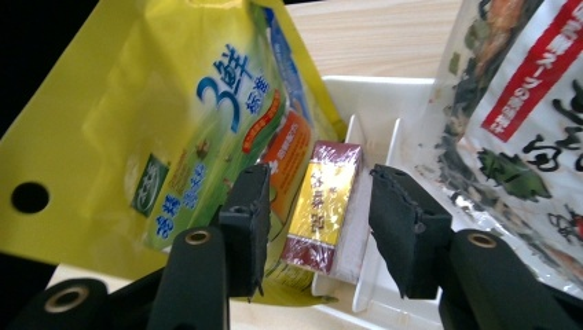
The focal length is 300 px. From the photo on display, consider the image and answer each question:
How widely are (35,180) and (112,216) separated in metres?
0.020

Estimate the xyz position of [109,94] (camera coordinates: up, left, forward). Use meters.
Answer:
(0.019, 0.048, 0.079)

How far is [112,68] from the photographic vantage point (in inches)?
3.14

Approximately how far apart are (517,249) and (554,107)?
107 millimetres

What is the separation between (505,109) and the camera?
124 mm

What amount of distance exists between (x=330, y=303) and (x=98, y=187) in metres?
0.168

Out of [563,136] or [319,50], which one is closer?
[563,136]

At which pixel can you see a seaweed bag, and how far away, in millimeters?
[523,124], 122 millimeters

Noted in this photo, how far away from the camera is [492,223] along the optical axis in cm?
18.3

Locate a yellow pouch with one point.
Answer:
(171, 117)

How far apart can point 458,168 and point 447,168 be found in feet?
0.040

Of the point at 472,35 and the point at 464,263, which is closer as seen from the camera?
the point at 464,263

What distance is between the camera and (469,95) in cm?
13.8

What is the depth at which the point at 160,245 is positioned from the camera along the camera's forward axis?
0.292 feet

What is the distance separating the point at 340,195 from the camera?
0.428 feet

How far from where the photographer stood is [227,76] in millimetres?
109

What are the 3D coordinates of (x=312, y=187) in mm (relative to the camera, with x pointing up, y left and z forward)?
(-10, -10, 136)

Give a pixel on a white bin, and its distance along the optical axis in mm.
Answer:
(384, 103), 198 mm

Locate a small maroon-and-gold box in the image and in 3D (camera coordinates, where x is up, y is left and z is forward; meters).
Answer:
(323,206), at (-0.018, -0.014, 0.131)

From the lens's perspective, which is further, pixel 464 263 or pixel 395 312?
pixel 395 312

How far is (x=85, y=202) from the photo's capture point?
0.241ft
